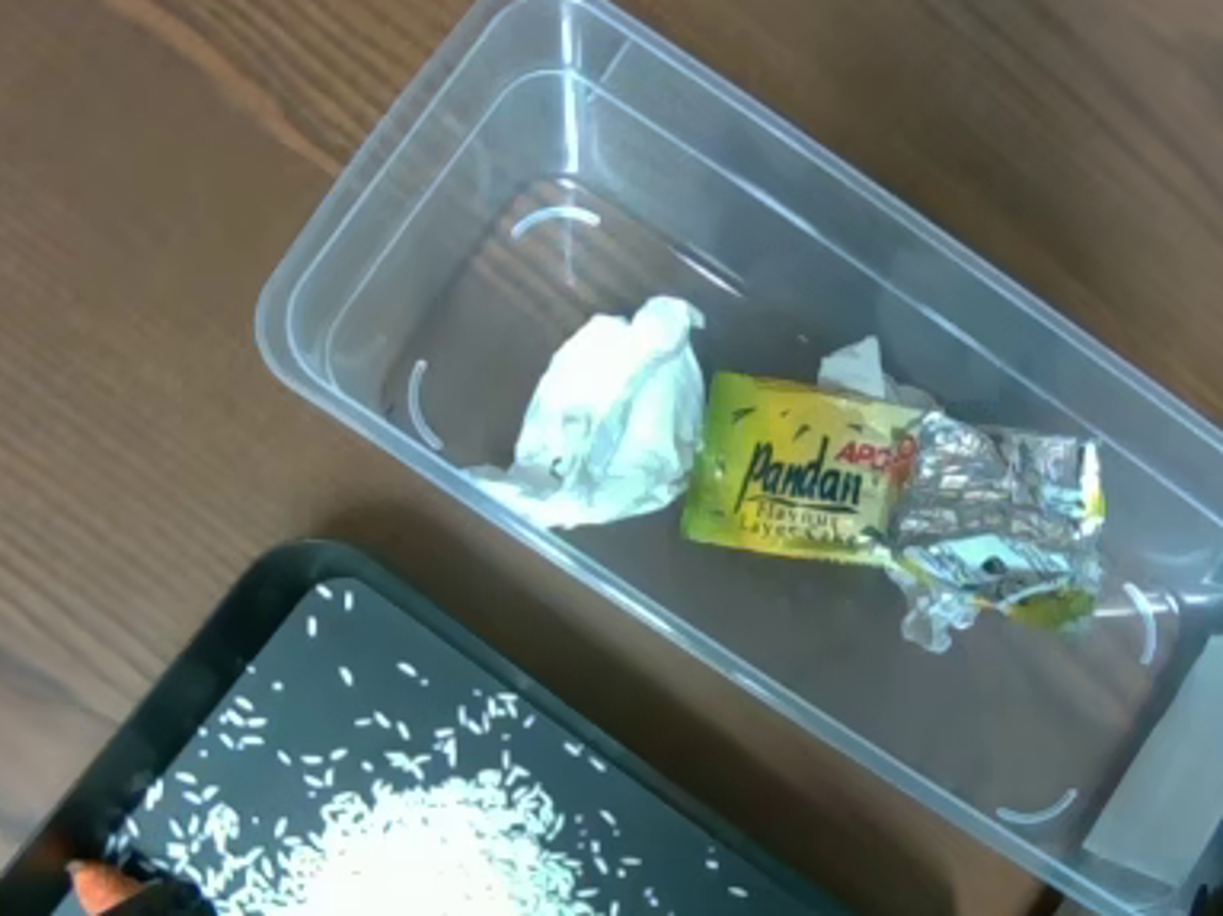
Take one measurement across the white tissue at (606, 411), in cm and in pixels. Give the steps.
True span ~ 5.5 cm
Edge pixels: (547, 369), (687, 470)
Apparent span = sqrt((687 - 547)**2 + (470 - 369)**2) = 173 px
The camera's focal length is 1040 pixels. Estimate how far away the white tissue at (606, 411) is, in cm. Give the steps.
Depth = focal length * true span / apparent span = 1040 * 5.5 / 173 = 33.1 cm
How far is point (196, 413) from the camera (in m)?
0.346
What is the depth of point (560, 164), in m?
0.356
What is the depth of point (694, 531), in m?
0.343
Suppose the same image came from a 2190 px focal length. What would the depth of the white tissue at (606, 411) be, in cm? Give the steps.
Depth = focal length * true span / apparent span = 2190 * 5.5 / 173 = 69.6 cm
